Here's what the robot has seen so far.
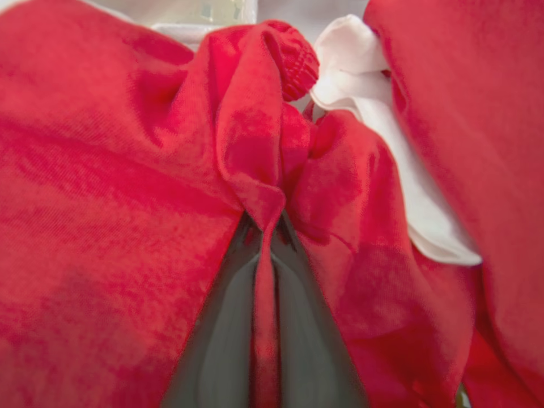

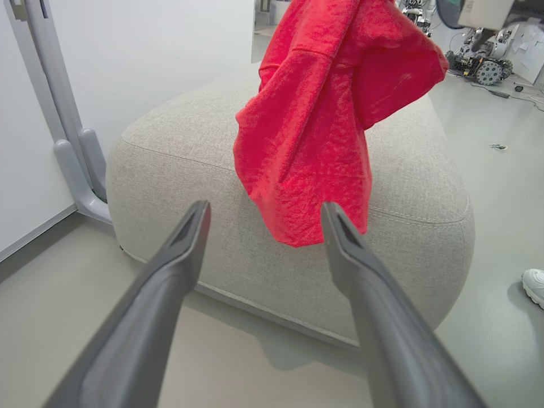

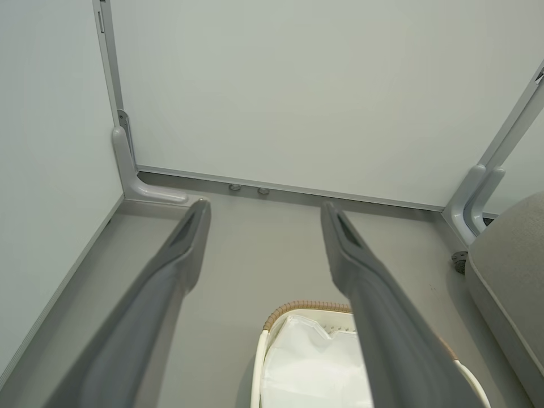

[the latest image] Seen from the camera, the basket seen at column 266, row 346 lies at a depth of 38.7 centimetres.
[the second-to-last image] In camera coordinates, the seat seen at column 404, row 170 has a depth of 35.4 centimetres.
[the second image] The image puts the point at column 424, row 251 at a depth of 31.9 centimetres.
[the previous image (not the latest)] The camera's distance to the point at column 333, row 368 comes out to 48.9 centimetres.
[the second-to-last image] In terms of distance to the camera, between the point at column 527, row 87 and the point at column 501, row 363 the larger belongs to the point at column 527, row 87.
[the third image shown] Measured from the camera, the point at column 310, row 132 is 70.2 centimetres away.
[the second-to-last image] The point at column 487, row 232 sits 81.8 centimetres from the camera.
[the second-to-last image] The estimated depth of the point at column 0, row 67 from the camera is 41.6 centimetres.
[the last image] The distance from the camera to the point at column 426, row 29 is 56.3 centimetres.
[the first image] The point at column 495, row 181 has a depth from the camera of 9.1 centimetres.
